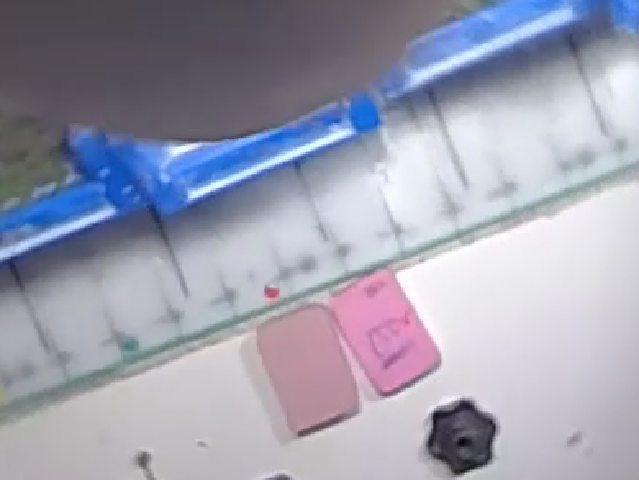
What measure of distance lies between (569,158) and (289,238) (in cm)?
18.3

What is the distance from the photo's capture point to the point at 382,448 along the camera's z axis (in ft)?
2.224

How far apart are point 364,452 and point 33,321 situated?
225mm

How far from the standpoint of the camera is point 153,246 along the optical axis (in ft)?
2.197

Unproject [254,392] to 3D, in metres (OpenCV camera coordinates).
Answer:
(-0.041, 0.097, 0.678)

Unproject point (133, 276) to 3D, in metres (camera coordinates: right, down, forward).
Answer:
(-0.117, 0.022, 0.669)

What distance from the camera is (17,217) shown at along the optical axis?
531mm

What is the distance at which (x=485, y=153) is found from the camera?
0.643m

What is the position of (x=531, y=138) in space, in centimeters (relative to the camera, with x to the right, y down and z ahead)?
(13.3, -6.4, 64.2)

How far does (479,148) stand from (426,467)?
0.685 feet

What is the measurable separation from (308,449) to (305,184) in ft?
0.563

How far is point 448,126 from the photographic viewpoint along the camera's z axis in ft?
2.112

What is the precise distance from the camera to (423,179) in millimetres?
650

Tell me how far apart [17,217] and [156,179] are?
0.247 ft

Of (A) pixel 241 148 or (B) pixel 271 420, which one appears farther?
(B) pixel 271 420

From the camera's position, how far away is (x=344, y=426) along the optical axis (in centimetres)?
68.0

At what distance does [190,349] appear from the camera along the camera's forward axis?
0.677m

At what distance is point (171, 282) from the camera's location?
26.34 inches

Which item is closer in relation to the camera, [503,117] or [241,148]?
[241,148]

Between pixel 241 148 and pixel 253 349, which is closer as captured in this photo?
pixel 241 148

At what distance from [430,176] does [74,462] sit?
0.963ft
